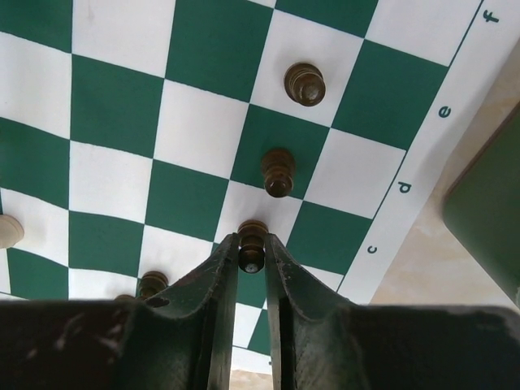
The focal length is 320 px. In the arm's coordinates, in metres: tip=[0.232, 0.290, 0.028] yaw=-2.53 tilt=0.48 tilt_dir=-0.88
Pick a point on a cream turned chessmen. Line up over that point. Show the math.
Cream turned chessmen: pixel (11, 231)
Where the gripper would land: (251, 240)
Error right in the picture ≈ -0.125 m
Error up in the picture ≈ -0.004 m
Picture right, in the arm's axes = (cos(yaw), sin(yaw)) = (cos(-2.53), sin(-2.53)) = (-0.819, -0.574)
Picture up, in the arm's axes = (-sin(yaw), cos(yaw)) = (0.574, -0.819)
Move = error right * picture right + error up * picture up = -0.125 * (-0.819, -0.574) + (-0.004) * (0.574, -0.819) = (0.100, 0.075) m
New position = tip + move = (0.232, 0.290) + (0.100, 0.075) = (0.332, 0.365) m
Distance to move = sqrt(0.100^2 + 0.075^2) = 0.125 m
Lined up before moving (within 0.02 m)? 0.125 >= 0.02, so no
